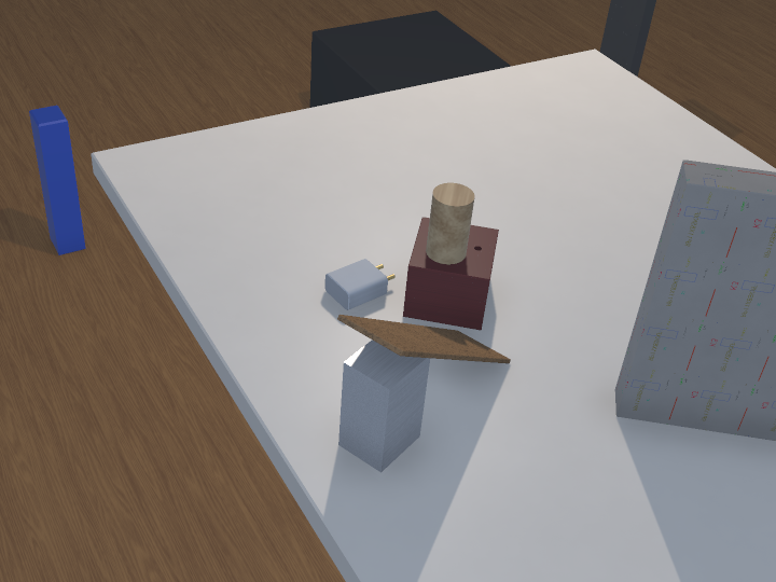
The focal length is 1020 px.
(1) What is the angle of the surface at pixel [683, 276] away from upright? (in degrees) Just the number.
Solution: 0
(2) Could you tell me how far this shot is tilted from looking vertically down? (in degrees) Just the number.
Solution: 51
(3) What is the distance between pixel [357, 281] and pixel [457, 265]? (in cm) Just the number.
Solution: 10.1
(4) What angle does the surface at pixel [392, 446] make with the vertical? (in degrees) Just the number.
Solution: 0
